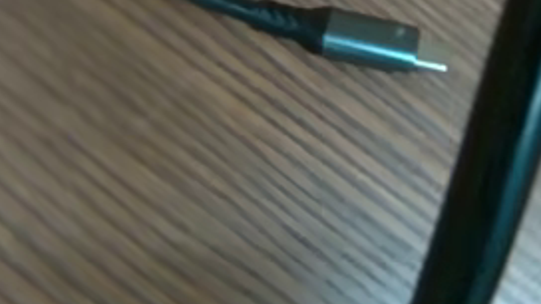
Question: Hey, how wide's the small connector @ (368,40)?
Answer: 1.2 centimetres

